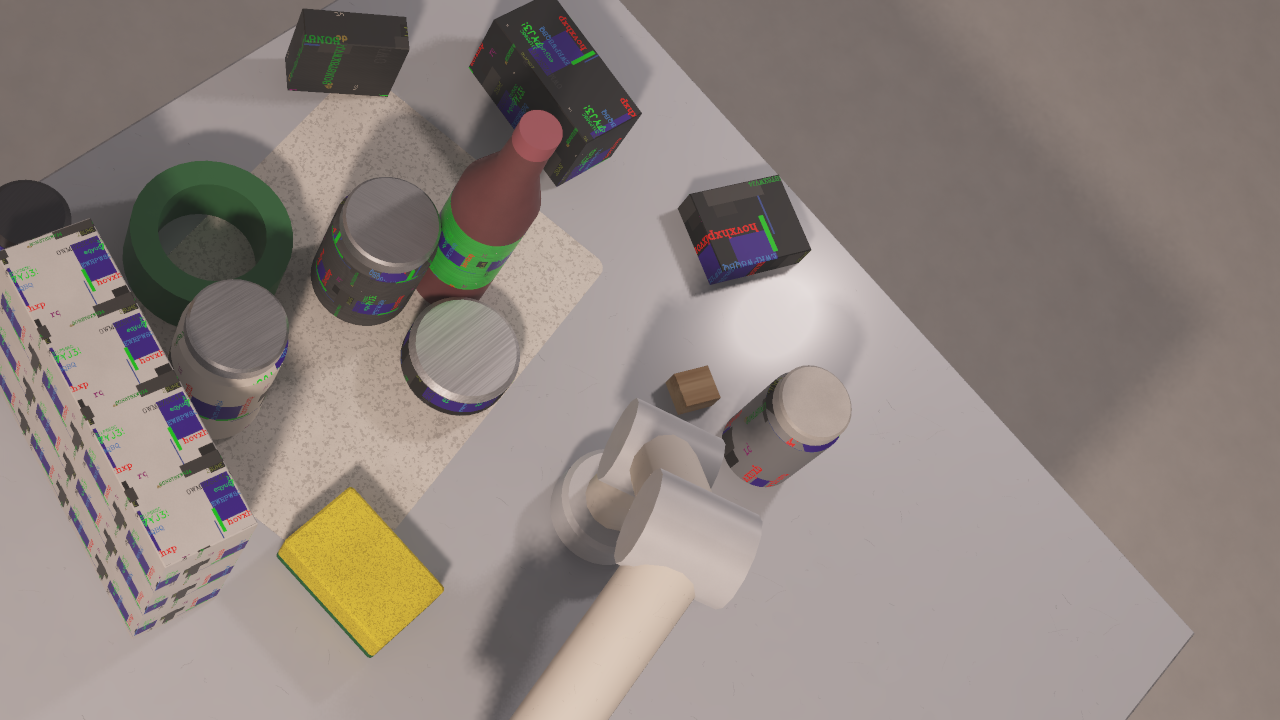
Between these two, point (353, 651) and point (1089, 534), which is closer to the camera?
point (353, 651)

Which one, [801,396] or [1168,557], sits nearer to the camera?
[801,396]

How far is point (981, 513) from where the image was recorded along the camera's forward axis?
4.840 ft

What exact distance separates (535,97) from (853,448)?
1.244 feet

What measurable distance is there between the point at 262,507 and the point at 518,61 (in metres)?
0.401

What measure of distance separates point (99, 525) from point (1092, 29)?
7.673 feet

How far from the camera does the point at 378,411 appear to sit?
131.9cm

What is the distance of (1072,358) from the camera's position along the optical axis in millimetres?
2792

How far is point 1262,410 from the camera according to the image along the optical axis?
9.486 feet

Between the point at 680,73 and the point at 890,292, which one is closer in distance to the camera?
the point at 680,73

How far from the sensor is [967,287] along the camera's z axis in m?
2.771

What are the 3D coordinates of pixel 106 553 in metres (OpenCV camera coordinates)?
(-0.343, 0.124, 1.154)

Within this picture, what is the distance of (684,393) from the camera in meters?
1.395

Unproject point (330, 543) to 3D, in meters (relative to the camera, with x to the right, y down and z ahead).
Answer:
(-0.212, 0.126, 1.232)

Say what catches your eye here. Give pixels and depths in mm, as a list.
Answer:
- jar [376,251]: 1249 mm

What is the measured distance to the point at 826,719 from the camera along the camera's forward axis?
1.355m

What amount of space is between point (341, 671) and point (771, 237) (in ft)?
1.645

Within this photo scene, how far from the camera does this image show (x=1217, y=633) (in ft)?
8.832
